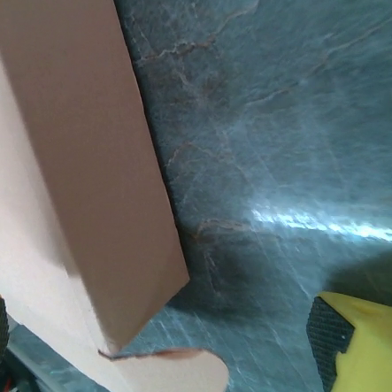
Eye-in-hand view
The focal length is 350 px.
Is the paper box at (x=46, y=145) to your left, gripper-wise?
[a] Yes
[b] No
[a] Yes
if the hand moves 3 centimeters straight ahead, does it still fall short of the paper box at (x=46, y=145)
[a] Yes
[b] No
[b] No
